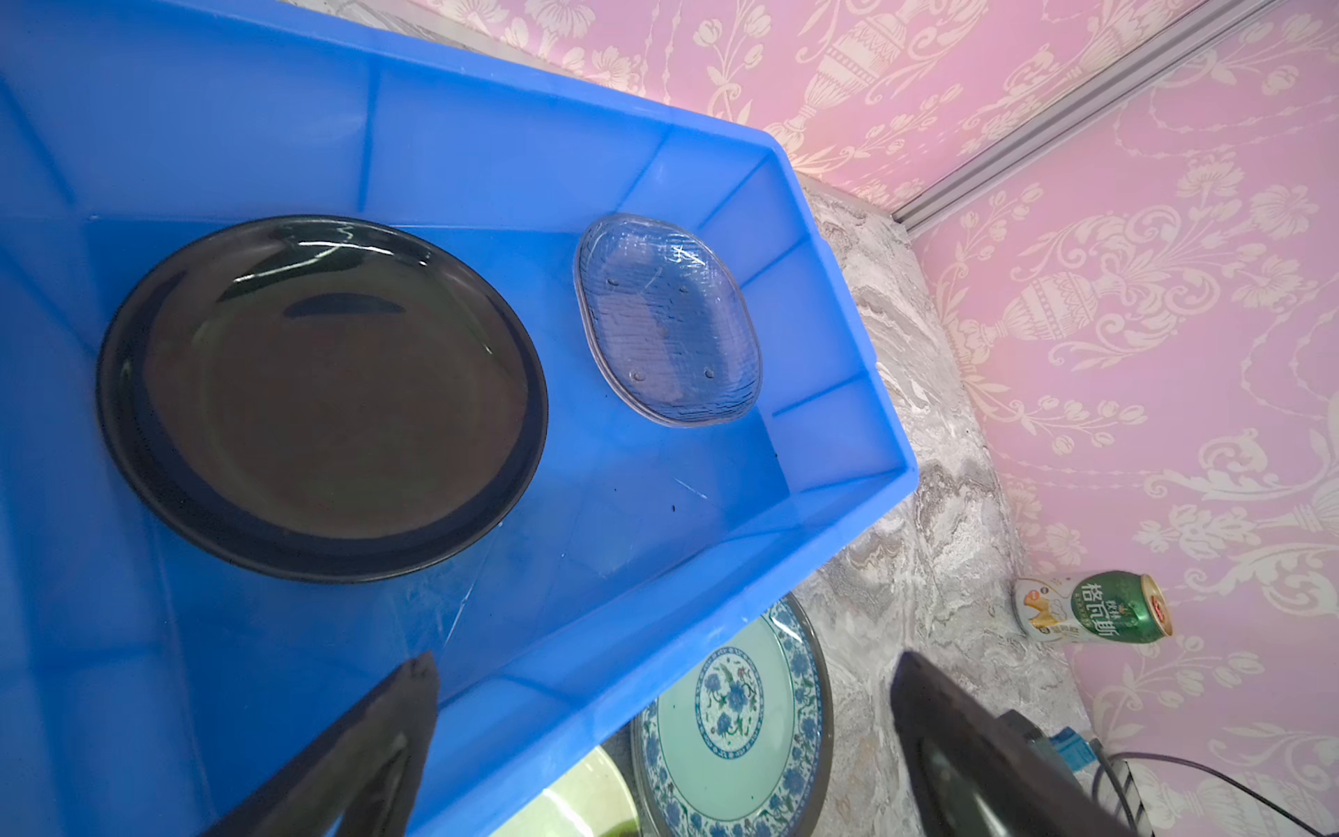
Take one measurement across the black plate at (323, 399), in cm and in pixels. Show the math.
True span ~ 14.0 cm
Opposite edges: (322, 216), (322, 580)
Apparent span = 580 - 216 = 364 px
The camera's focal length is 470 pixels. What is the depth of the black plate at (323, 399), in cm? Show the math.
Depth = focal length * true span / apparent span = 470 * 14.0 / 364 = 18.1 cm
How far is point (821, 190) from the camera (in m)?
0.61
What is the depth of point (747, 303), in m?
0.36
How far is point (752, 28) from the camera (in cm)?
40.5
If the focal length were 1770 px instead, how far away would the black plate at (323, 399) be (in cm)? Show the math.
Depth = focal length * true span / apparent span = 1770 * 14.0 / 364 = 68.1 cm
